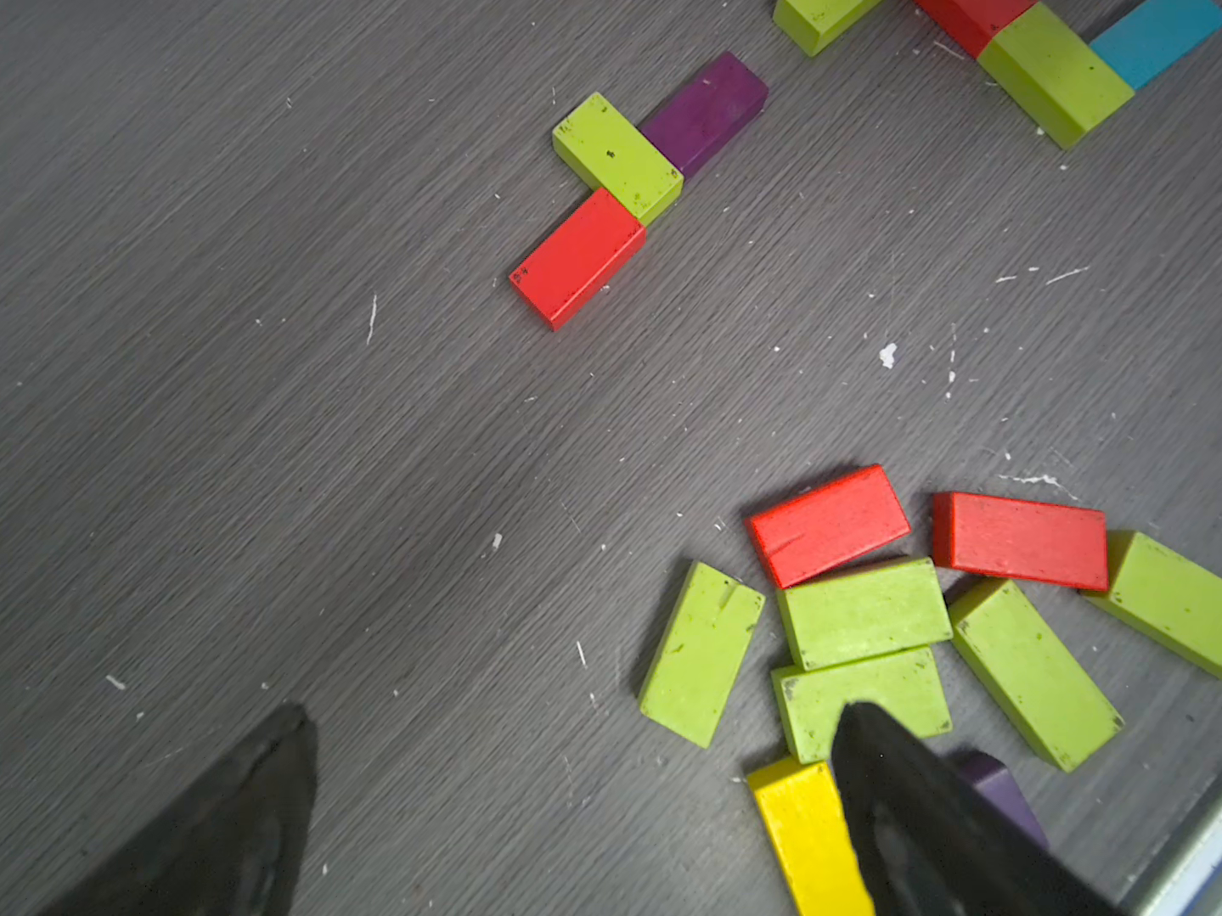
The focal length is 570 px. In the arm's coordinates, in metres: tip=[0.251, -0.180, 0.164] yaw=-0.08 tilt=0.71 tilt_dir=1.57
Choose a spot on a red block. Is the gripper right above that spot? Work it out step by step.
Red block: pixel (848, 517)
Going straight down, the gripper lands at: (591, 635)
Offset right in the picture ≈ 0.104 m
Offset up in the picture ≈ 0.044 m
Picture right, in the arm's axes = (cos(yaw), sin(yaw)) = (cos(-0.08), sin(-0.08)) = (0.997, -0.080)
Picture up, in the arm's axes = (-sin(yaw), cos(yaw)) = (0.080, 0.997)
Move = offset right × picture right + offset up × picture up = 0.104 × (0.997, -0.080) + 0.044 × (0.080, 0.997) = (0.107, 0.036) m
Target = tip + move = (0.251, -0.180) + (0.107, 0.036) = (0.358, -0.144) m
Distance to move = √(0.107² + 0.036²) = 0.113 m
Lined up (within 0.02 m)? 0.113 ≥ 0.02, so no
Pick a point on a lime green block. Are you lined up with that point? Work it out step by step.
Lime green block: pixel (1171, 598)
Going straight down, the gripper lands at: (591, 635)
Offset right in the picture ≈ 0.223 m
Offset up in the picture ≈ 0.014 m
Picture right, in the arm's axes = (cos(yaw), sin(yaw)) = (cos(-0.08), sin(-0.08)) = (0.997, -0.080)
Picture up, in the arm's axes = (-sin(yaw), cos(yaw)) = (0.080, 0.997)
Move = offset right × picture right + offset up × picture up = 0.223 × (0.997, -0.080) + 0.014 × (0.080, 0.997) = (0.223, -0.004) m
Target = tip + move = (0.251, -0.180) + (0.223, -0.004) = (0.474, -0.184) m
Distance to move = √(0.223² + (-0.004)²) = 0.223 m
Lined up (within 0.02 m)? 0.223 ≥ 0.02, so no
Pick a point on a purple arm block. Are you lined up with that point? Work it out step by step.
Purple arm block: pixel (717, 100)
Going straight down, the gripper lands at: (591, 635)
Offset right in the picture ≈ 0.063 m
Offset up in the picture ≈ 0.227 m
Picture right, in the arm's axes = (cos(yaw), sin(yaw)) = (cos(-0.08), sin(-0.08)) = (0.997, -0.080)
Picture up, in the arm's axes = (-sin(yaw), cos(yaw)) = (0.080, 0.997)
Move = offset right × picture right + offset up × picture up = 0.063 × (0.997, -0.080) + 0.227 × (0.080, 0.997) = (0.081, 0.221) m
Target = tip + move = (0.251, -0.180) + (0.081, 0.221) = (0.332, 0.041) m
Distance to move = √(0.081² + 0.221²) = 0.235 m
Lined up (within 0.02 m)? 0.235 ≥ 0.02, so no
